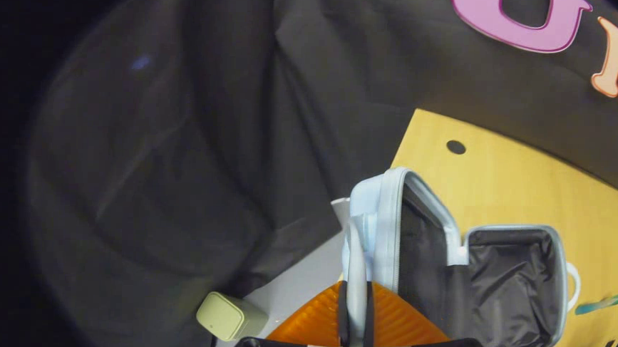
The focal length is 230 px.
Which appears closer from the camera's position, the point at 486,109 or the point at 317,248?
the point at 486,109

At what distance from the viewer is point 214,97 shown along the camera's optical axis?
1.516 ft

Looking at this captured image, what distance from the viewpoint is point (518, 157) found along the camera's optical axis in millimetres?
335

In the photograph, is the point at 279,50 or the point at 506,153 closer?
the point at 506,153

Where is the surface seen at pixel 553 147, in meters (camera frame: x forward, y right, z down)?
(0.281, 0.527, -0.089)

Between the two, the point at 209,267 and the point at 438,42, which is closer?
the point at 438,42

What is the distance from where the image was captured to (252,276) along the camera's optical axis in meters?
0.835

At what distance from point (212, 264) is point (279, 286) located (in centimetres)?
40.8

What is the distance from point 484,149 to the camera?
36.7 centimetres

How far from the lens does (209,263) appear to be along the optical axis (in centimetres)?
58.6

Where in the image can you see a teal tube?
(608,302)

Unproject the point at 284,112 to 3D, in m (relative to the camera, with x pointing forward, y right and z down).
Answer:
(0.652, -0.079, -0.202)

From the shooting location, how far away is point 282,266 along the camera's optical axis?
35.41 inches

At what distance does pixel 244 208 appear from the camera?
2.160 ft

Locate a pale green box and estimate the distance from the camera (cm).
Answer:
(222, 316), 60.0 cm

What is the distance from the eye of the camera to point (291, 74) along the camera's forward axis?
0.613 meters

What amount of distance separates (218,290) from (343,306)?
2.633 feet

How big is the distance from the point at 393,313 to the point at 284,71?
670 millimetres

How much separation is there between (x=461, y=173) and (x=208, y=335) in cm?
111.6

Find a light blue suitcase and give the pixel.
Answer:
(380, 217)
